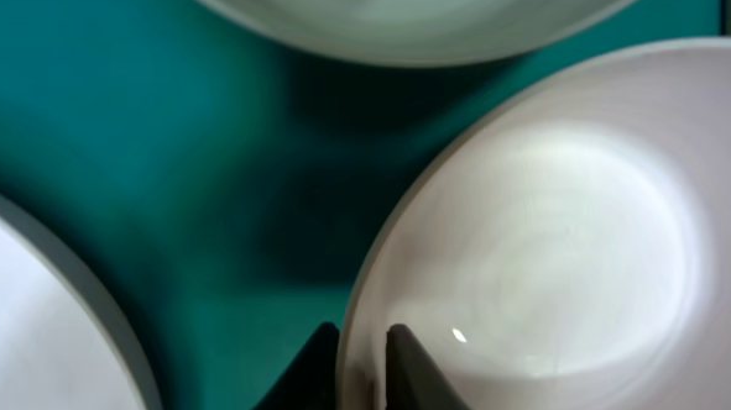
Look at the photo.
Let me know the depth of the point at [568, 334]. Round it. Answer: Maybe 5 inches.
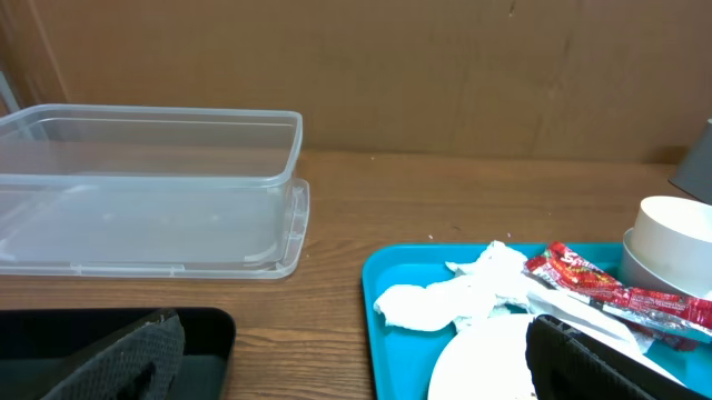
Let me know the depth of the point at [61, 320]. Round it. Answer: Maybe 10 inches.
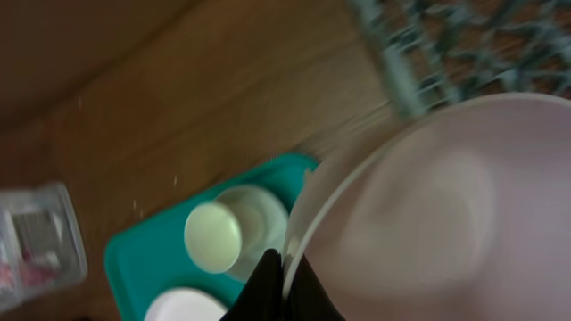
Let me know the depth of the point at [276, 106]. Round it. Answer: Maybe 15 inches.
